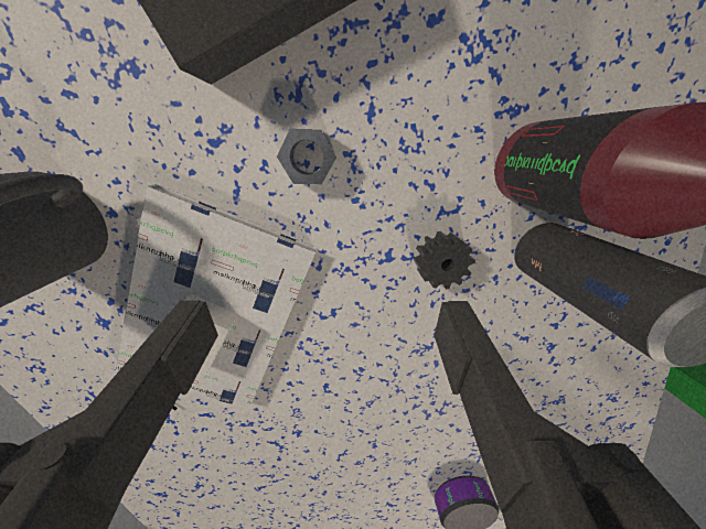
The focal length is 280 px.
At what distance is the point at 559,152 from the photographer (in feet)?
0.555

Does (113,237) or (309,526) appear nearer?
(113,237)

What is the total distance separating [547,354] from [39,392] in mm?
576

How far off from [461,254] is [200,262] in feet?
0.749

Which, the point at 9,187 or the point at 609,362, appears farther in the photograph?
the point at 609,362

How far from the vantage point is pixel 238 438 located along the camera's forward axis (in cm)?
35.1

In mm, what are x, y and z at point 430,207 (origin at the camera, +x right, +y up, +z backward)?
(70, 51, -248)

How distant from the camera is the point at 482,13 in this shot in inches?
7.70

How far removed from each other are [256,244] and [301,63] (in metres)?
0.141

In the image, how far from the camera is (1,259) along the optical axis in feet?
0.540

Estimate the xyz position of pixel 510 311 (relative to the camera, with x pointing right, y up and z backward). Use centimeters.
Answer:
(16.8, -5.0, -29.7)

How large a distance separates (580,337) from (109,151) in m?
0.492

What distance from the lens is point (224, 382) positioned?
29.7 cm

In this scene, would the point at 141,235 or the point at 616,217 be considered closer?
the point at 616,217

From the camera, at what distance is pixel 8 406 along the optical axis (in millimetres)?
1080

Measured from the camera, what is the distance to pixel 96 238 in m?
0.231

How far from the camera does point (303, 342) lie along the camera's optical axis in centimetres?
29.8
